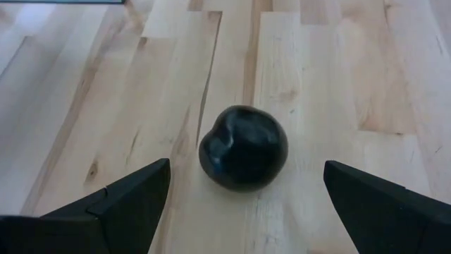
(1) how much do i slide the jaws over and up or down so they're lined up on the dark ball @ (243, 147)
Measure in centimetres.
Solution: Shift 0.1 cm to the left and 0.1 cm up.
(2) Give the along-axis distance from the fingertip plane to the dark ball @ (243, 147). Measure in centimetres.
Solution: About 2.2 cm.
